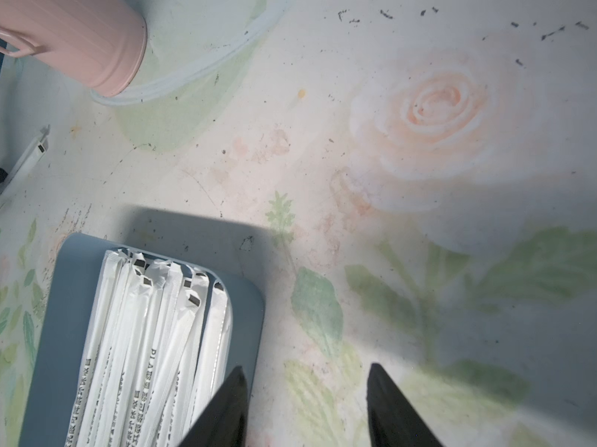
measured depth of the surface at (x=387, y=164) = 0.153 m
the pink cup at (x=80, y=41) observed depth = 0.231 m
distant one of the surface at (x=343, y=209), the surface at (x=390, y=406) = The surface at (x=343, y=209)
